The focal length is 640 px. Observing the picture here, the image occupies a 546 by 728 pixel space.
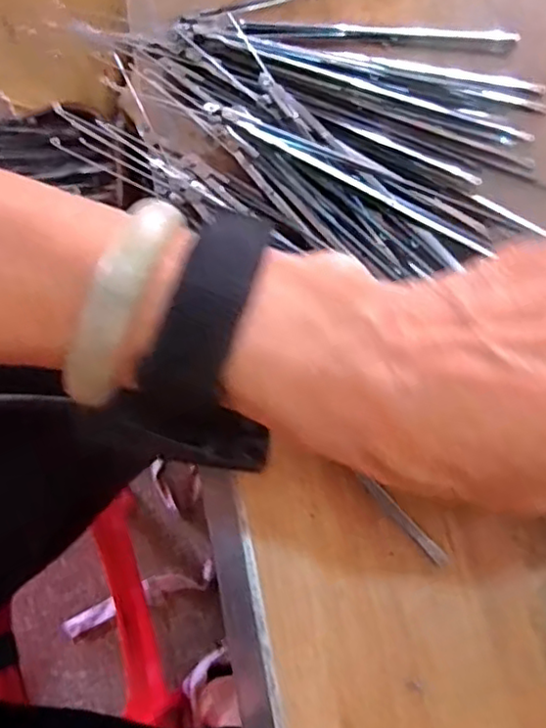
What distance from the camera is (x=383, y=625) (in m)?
0.27

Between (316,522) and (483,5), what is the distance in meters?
0.29

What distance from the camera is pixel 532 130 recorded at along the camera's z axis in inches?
13.05

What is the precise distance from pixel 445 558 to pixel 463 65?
252 millimetres

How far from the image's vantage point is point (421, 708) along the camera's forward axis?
26.4cm

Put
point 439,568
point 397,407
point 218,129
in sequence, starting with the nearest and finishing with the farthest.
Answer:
point 397,407 < point 439,568 < point 218,129

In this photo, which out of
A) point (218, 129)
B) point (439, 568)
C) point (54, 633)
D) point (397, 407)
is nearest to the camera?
point (397, 407)

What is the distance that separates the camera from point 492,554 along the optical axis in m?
0.28

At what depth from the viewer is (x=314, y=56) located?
33.1cm

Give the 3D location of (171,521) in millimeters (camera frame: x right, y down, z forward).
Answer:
(-133, 197, 845)

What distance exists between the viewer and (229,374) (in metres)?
0.18

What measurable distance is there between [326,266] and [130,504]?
707mm

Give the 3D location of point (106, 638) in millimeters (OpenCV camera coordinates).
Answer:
(-212, 339, 833)

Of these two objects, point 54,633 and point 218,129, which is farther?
point 54,633

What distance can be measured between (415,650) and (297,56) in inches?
11.28

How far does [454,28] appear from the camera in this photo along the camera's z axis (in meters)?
0.35

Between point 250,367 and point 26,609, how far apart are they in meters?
0.80

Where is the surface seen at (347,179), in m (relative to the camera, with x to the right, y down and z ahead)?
(0.035, -0.089, 0.299)

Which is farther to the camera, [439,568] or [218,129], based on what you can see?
[218,129]

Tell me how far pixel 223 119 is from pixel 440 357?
6.95 inches

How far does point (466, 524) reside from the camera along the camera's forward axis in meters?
0.28

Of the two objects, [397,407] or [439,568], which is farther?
[439,568]

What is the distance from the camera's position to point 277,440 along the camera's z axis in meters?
0.29
